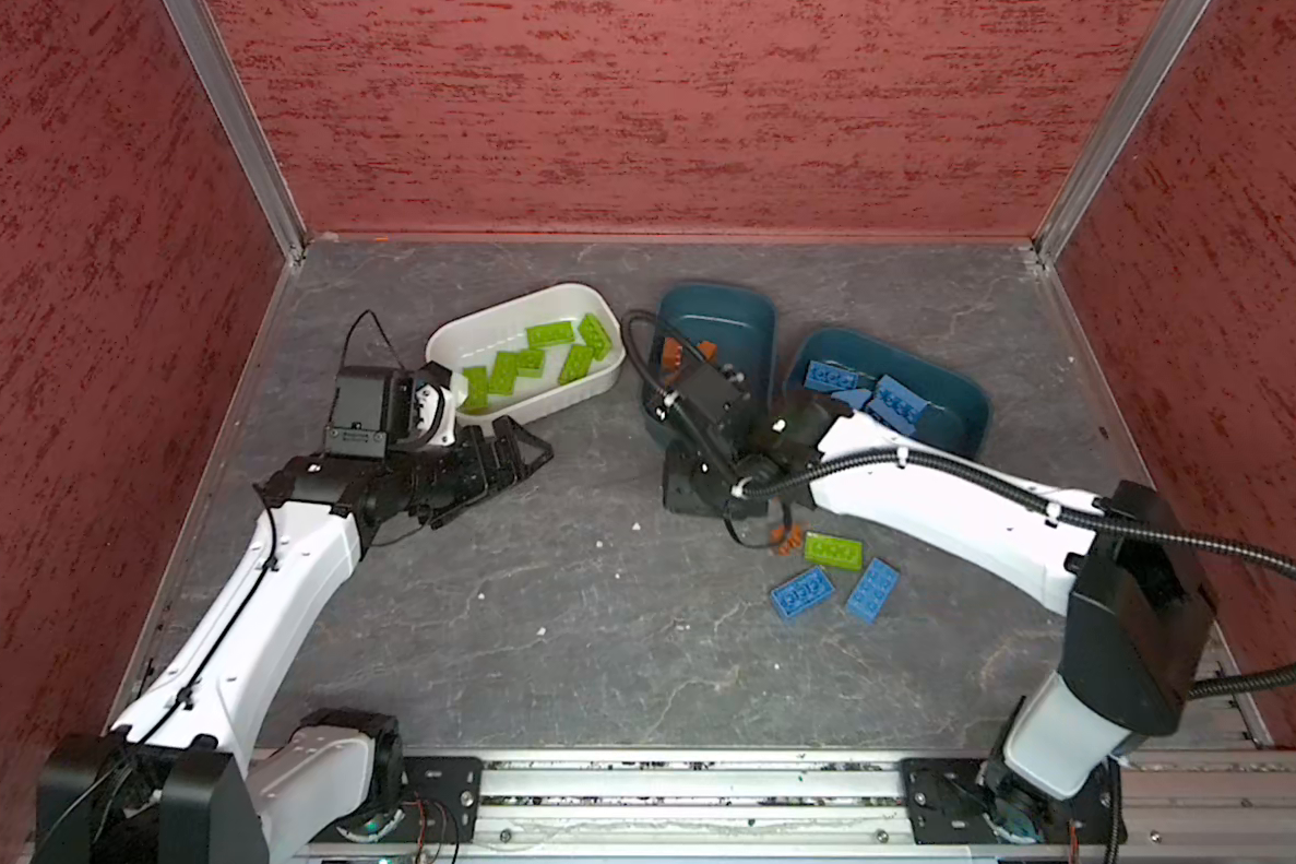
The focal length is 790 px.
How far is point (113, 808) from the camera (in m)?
0.434
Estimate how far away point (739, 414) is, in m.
0.650
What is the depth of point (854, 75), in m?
1.054
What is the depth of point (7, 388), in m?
0.702
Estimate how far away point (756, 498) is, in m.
0.610
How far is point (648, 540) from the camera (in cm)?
92.8
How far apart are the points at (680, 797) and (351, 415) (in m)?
0.490
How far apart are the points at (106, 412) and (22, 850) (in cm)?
40.3
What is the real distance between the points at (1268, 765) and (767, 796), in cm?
50.5
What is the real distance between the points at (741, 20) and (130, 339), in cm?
80.7
